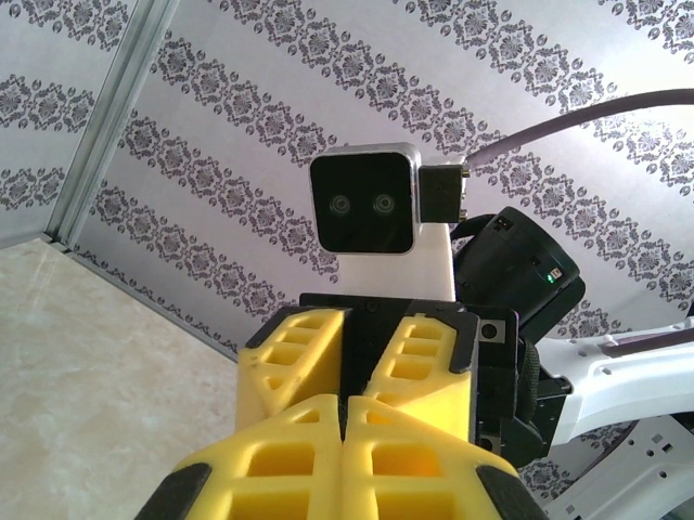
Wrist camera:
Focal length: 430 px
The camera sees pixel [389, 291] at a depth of 0.189 meters.
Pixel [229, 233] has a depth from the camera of 0.718 meters.
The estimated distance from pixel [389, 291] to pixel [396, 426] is 0.114 meters.
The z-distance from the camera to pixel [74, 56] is 0.570 meters.
